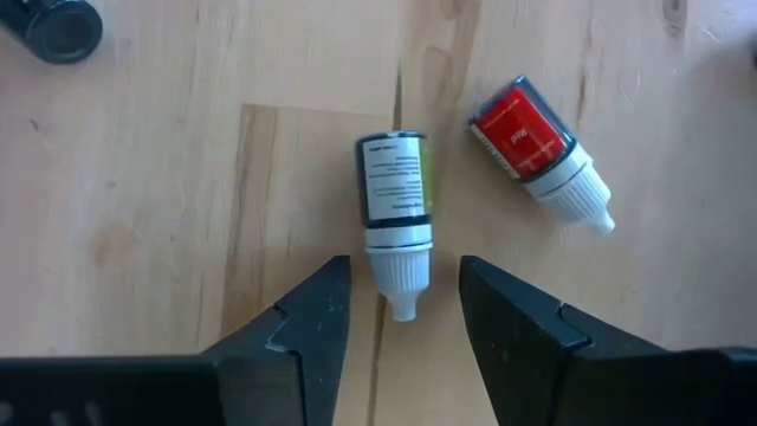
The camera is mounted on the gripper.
Horizontally, is the gripper to the left or right of the white cap located at x=571, y=189 in the frame? -> left
Horizontally, relative to the white cap located at x=571, y=189, is the bottle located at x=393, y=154 left or right in the picture? -> left
In the image, which vertical direction moves the gripper away from the white cap located at x=571, y=189? -> down
